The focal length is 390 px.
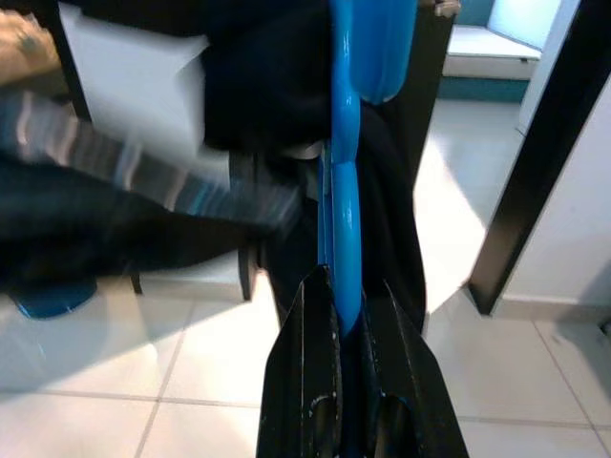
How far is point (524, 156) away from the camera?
100.1cm

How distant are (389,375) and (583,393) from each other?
1.178 meters

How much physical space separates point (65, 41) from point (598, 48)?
1.124m

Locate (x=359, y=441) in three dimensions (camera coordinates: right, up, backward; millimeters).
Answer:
(12, -44, -76)

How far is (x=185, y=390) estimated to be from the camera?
97.8 cm

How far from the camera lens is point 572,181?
0.906 meters

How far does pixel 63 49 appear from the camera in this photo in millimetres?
816

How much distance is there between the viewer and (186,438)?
88.9 centimetres

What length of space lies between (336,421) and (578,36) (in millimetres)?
1104

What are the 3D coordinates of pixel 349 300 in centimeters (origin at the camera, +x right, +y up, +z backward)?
(1.0, -1.7, -8.0)

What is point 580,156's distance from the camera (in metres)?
0.878

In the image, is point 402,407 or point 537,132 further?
point 537,132

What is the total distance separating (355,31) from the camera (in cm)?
8.2

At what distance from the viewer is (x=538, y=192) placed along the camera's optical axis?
3.089 ft

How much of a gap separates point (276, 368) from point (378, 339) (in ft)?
0.067

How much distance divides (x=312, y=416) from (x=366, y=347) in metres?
0.019

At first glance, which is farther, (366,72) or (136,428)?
(136,428)

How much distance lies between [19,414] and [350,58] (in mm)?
1161

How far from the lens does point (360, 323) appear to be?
80 mm

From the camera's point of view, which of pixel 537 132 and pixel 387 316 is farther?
pixel 537 132

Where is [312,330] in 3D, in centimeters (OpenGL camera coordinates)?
(0.2, -2.2, -7.6)
